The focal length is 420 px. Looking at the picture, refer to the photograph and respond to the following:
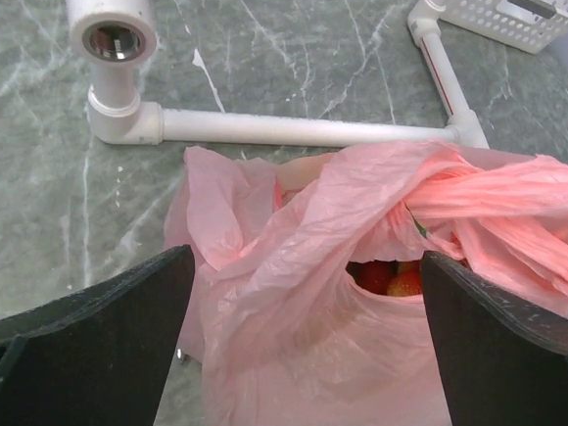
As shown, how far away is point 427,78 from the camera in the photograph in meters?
0.514

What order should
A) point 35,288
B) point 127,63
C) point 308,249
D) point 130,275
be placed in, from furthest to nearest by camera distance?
1. point 35,288
2. point 127,63
3. point 308,249
4. point 130,275

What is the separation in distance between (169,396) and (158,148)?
0.189 metres

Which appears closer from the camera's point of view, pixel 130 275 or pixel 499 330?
pixel 499 330

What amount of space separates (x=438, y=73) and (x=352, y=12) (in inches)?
5.20

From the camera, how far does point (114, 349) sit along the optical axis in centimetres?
10.0

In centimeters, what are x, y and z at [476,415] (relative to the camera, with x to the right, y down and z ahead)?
(4.5, 4.7, 9.4)

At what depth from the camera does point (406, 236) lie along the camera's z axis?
17.3 cm

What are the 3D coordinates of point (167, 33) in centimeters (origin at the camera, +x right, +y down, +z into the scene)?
(-10.8, -16.9, 40.7)

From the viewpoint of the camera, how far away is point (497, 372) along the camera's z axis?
0.082 metres

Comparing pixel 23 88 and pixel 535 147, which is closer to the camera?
pixel 23 88

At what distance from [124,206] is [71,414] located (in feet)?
0.852

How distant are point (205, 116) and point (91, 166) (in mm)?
94

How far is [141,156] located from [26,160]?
0.077 m

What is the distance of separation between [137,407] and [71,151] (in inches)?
10.57

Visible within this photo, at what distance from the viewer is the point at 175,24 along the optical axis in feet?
1.358

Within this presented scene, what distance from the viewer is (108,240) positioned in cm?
31.4

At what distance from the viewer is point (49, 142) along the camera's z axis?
32.9cm

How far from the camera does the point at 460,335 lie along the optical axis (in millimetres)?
105

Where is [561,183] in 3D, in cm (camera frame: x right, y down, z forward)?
(11.3, -1.2, 16.1)

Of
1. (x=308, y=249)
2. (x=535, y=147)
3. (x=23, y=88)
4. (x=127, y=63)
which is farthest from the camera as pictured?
(x=535, y=147)

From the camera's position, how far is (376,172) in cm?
15.7
